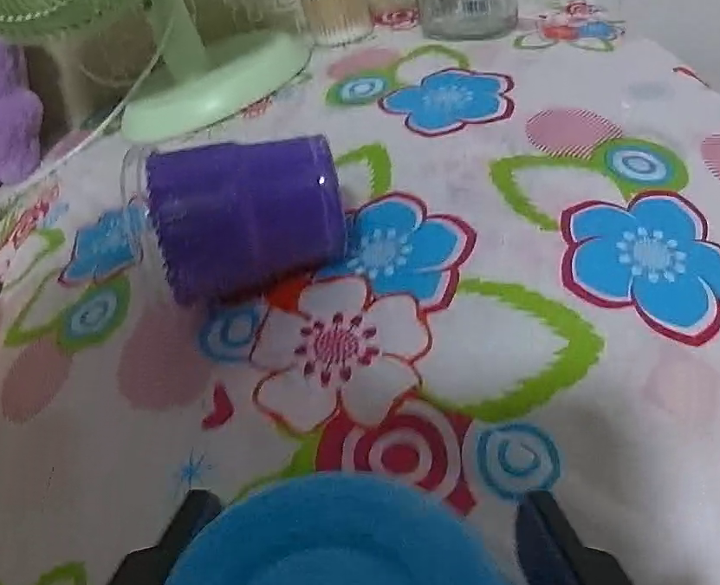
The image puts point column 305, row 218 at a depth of 0.200 metres.
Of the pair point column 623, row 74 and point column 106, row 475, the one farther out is point column 623, row 74.
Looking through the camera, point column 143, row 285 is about 0.258 metres away.
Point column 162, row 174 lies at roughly 0.188 metres from the camera.
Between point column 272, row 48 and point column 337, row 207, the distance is 0.287 metres.
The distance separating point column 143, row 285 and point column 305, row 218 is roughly 0.110 metres.
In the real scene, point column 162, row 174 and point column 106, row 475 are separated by 0.117 metres, point to point.
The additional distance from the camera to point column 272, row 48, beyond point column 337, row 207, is 0.216 metres.
